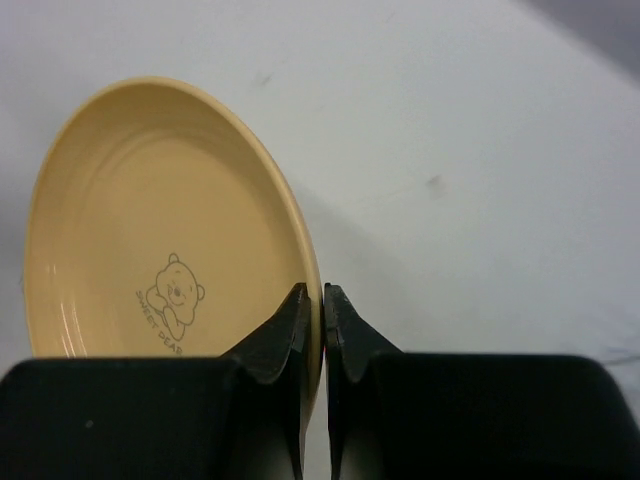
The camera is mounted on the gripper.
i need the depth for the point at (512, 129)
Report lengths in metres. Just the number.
0.397
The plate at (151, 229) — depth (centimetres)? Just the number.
19.0
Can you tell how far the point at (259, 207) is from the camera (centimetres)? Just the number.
15.8
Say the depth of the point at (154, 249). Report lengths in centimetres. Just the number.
18.9
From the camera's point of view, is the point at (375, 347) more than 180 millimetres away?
nope
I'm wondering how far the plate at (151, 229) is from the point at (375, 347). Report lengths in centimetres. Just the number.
14.2
